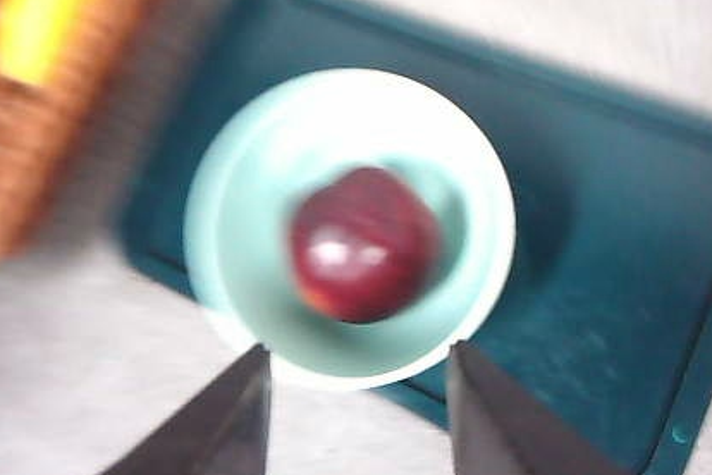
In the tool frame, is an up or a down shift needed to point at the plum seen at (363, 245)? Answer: down
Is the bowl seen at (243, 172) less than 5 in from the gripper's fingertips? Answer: no
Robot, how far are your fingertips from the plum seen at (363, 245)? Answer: roughly 162 mm
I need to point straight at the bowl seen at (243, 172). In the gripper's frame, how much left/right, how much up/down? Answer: left by 47 mm, then down by 39 mm
